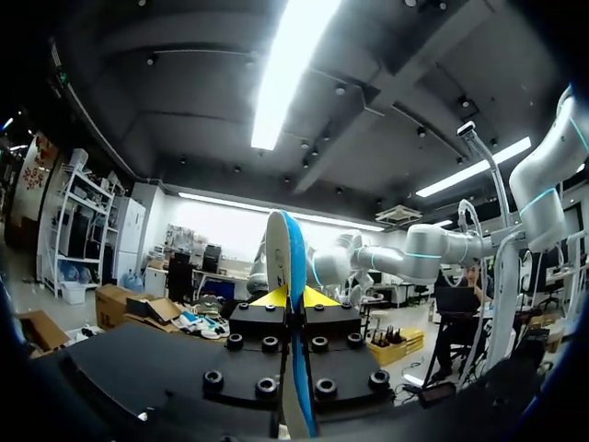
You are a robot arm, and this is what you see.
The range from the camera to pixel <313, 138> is 3.29 m.
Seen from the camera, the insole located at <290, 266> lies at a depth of 0.11 m.
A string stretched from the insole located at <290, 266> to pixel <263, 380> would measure 0.07 m.
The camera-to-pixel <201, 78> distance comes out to 1.99 m.
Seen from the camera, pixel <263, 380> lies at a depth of 0.05 m.
